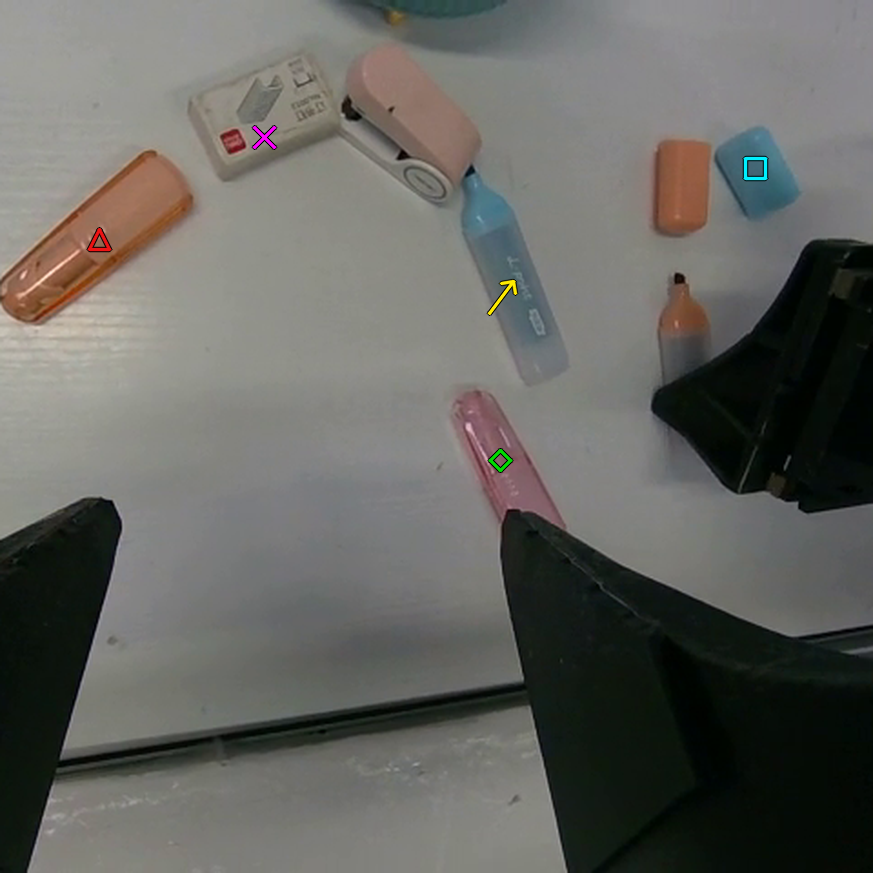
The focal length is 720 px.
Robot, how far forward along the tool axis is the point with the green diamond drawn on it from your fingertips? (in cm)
11.9

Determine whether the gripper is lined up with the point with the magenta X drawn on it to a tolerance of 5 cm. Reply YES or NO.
YES

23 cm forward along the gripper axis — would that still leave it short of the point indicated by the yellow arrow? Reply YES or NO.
NO

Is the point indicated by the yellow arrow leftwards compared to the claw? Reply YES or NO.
NO

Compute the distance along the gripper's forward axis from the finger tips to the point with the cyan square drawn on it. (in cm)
24.0

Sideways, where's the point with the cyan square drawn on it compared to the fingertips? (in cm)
right 20.9

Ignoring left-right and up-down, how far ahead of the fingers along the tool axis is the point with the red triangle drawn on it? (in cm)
15.0

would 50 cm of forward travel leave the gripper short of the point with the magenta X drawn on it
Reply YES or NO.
NO

